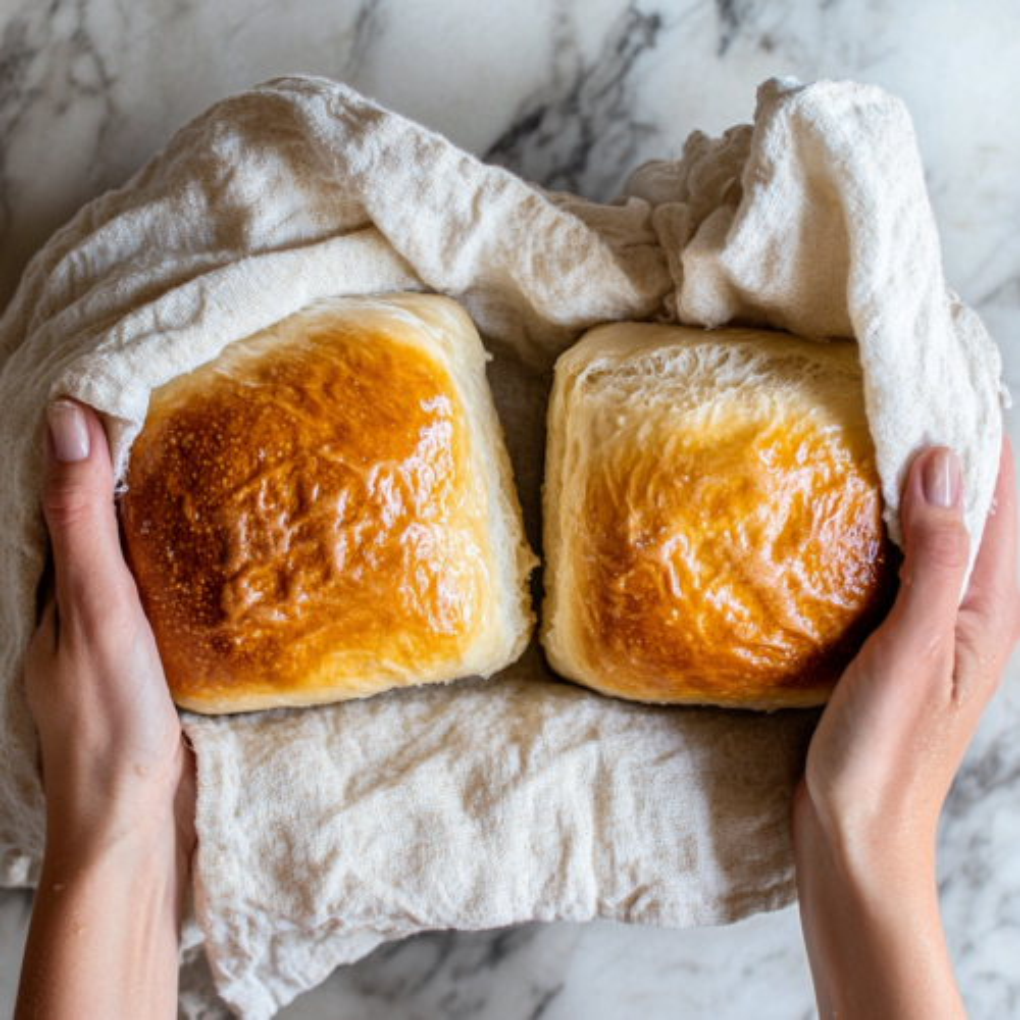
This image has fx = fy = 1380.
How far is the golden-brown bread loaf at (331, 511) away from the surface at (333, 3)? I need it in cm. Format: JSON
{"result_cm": 20.1}

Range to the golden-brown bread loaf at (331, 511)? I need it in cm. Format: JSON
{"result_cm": 38.3}

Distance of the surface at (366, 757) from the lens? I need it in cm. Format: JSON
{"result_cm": 41.3}

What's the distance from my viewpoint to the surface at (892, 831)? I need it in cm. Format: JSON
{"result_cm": 39.4}

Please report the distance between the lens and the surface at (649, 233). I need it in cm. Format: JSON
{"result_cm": 42.3}

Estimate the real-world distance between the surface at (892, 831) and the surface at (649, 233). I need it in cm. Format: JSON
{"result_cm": 19.1}

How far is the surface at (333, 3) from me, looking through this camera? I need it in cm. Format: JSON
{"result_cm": 47.9}

